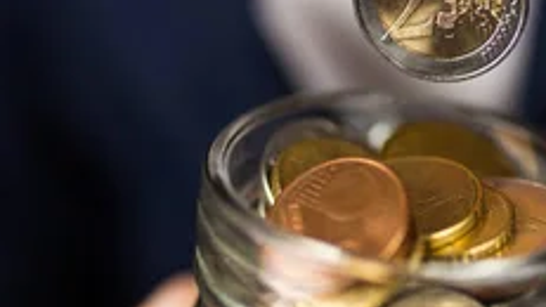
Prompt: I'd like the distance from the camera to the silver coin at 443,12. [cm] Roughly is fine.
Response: approx. 30 centimetres

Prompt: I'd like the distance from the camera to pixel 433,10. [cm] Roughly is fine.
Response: approx. 30 centimetres

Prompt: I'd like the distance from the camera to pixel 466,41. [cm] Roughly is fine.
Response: approx. 30 centimetres

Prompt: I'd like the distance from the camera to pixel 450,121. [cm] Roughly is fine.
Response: approx. 30 centimetres

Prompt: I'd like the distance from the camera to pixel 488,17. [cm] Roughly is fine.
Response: approx. 30 centimetres

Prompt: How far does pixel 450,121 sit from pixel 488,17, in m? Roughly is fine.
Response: approx. 0.02 metres

